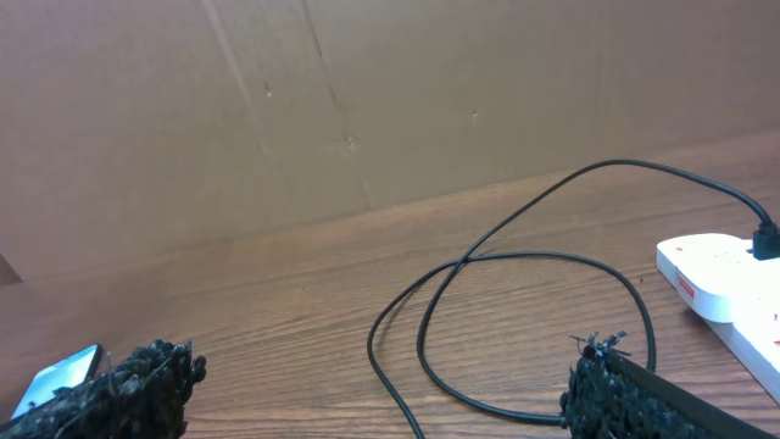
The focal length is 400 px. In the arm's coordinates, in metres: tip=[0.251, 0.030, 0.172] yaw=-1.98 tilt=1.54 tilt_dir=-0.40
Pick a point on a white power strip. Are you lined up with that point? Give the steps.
White power strip: at (726, 282)
Going straight down, the gripper lands: below the picture
Error right in the picture ~ 0.196 m
Error up in the picture ~ 0.147 m
Picture right, in the arm's axes = (cos(yaw), sin(yaw)) = (cos(-1.98), sin(-1.98)) = (-0.398, -0.917)
Picture up, in the arm's axes = (-sin(yaw), cos(yaw)) = (0.917, -0.398)
Move = error right * picture right + error up * picture up = 0.196 * (-0.398, -0.917) + 0.147 * (0.917, -0.398) = (0.057, -0.238) m
Goal = tip + move = (0.251, 0.030) + (0.057, -0.238) = (0.308, -0.208) m
Length of the move = sqrt(0.057**2 + (-0.238)**2) = 0.245 m
Lined up (within 0.02 m)? 0.245 >= 0.02, so no
